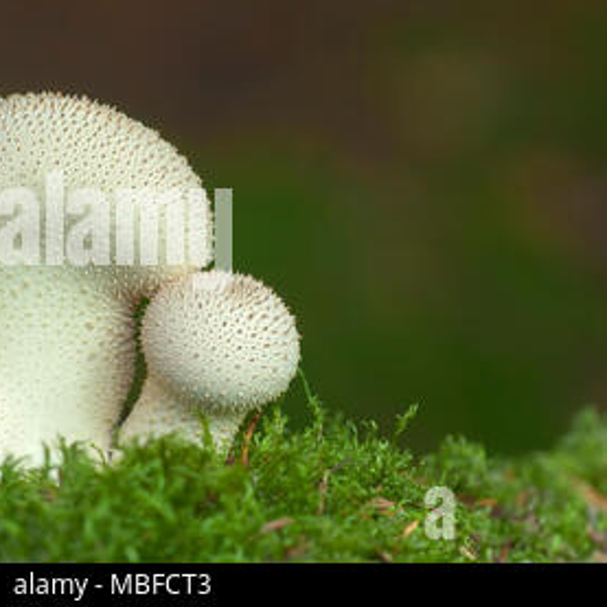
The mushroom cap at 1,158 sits twenty-four centimetres from the camera.
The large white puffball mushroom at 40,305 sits twenty-five centimetres from the camera.
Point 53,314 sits twenty-five centimetres from the camera.
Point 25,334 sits twenty-five centimetres from the camera.
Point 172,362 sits twenty-four centimetres from the camera.
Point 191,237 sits twenty-five centimetres from the camera.
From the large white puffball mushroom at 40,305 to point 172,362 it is two centimetres.
